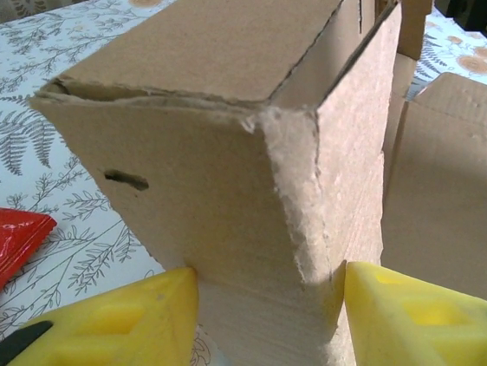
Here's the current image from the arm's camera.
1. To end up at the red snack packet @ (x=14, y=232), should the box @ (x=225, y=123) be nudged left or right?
Left
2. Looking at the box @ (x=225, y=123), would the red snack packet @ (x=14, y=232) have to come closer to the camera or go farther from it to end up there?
Closer
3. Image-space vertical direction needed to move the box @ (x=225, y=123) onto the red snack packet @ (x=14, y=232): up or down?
Down
